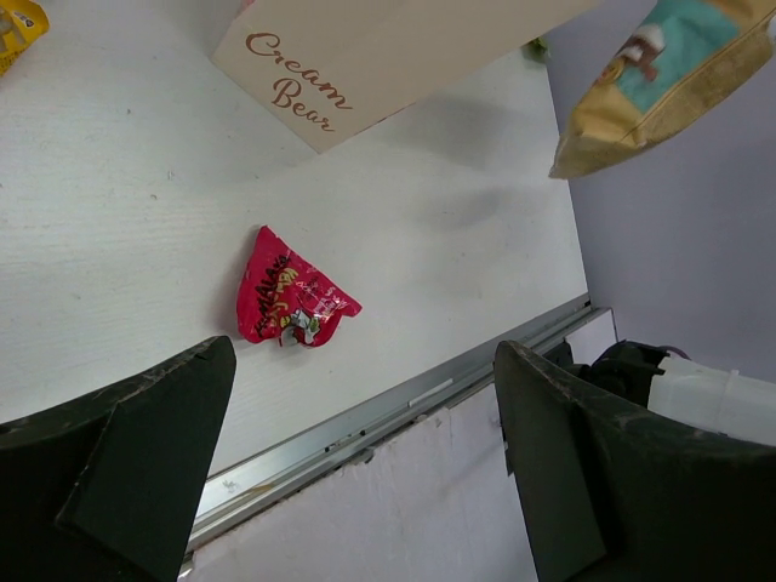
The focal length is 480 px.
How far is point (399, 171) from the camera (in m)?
0.481
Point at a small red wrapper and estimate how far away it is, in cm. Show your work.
Position in the image: (286, 300)
Edges: (245, 273), (326, 341)
Apparent size = √((326 − 245)² + (341 − 273)²) = 106 px
Real size ≈ 7.8 cm
Depth = focal length × real size / apparent size = 480 × 7.8 / 106 = 35.3 cm
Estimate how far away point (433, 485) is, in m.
0.467
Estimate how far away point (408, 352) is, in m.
0.463
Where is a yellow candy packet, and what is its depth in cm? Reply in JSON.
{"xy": [22, 18], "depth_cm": 24.3}
